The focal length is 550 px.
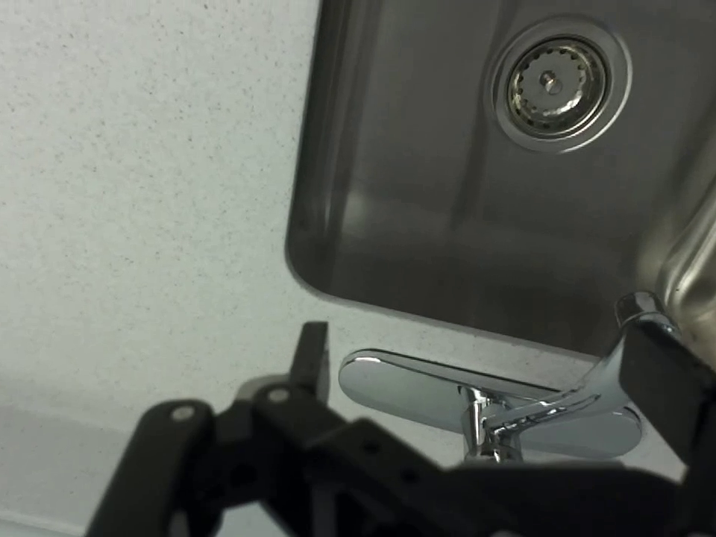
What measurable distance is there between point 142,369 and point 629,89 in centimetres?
49.2

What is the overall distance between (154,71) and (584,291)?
43.8 cm

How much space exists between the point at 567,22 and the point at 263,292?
1.089 feet

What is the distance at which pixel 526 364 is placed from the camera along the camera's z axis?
434 millimetres

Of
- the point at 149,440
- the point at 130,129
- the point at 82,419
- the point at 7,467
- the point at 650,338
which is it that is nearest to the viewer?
the point at 149,440

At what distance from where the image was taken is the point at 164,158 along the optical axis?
378 millimetres

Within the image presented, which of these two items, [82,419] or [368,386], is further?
[82,419]

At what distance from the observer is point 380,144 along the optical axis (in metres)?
0.515

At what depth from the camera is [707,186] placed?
487 mm

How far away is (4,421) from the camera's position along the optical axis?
0.526 m

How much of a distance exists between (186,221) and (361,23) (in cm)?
22.4

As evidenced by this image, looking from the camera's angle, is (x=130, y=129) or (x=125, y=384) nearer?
(x=130, y=129)

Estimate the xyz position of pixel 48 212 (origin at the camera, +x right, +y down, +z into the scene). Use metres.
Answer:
(-0.231, -0.042, 0.414)

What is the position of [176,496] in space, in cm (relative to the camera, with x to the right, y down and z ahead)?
(-2.9, 3.6, 8.8)

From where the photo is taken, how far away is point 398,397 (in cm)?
45.7

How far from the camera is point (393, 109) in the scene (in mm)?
498

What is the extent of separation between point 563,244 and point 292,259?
284 millimetres

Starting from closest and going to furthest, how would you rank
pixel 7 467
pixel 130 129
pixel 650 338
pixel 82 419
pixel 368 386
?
pixel 650 338 < pixel 130 129 < pixel 368 386 < pixel 7 467 < pixel 82 419

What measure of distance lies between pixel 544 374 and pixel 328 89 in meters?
0.296

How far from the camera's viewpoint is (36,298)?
18.20 inches

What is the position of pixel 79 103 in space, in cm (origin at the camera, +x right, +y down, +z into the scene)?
(-18.3, -10.9, 36.5)

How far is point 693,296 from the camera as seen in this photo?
1.688 ft

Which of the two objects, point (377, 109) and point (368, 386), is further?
point (377, 109)
